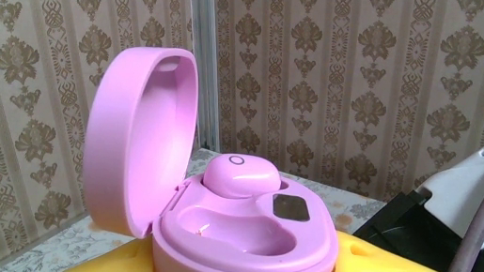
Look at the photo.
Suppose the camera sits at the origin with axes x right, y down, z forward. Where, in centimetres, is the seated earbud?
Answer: -0.1, 1.4, 9.3
